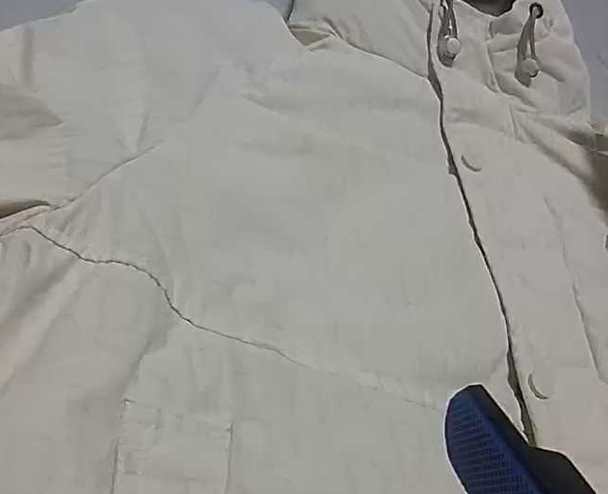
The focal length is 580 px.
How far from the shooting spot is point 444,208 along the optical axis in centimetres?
31.6

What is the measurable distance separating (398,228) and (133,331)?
0.151 metres

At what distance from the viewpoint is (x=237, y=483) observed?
166 millimetres

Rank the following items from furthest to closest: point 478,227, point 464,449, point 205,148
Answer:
point 478,227 → point 205,148 → point 464,449

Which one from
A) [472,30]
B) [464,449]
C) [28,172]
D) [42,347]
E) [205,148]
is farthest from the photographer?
[472,30]

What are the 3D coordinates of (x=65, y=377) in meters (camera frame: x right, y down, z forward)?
(-0.071, 0.040, 0.161)

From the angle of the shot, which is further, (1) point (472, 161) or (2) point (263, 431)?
(1) point (472, 161)

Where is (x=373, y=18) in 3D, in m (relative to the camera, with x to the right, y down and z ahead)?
(0.053, -0.161, 0.388)

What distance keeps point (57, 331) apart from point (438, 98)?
295 mm

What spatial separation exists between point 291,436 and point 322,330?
0.052 meters

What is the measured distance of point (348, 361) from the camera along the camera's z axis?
223 mm

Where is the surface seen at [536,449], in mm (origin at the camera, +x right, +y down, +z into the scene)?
(41, 34, 91)

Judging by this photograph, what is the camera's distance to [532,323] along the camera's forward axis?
0.279 metres

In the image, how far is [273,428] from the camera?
0.187m

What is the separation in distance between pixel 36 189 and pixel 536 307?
24.5 cm

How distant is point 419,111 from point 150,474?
28.5 centimetres

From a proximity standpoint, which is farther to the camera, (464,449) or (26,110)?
(26,110)

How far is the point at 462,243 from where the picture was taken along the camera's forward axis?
11.88 inches

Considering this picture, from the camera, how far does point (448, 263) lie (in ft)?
0.940

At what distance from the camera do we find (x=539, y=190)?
35.8 cm

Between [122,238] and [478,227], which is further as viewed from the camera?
[478,227]

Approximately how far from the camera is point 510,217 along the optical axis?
1.077 ft

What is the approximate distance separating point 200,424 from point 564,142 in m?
0.349
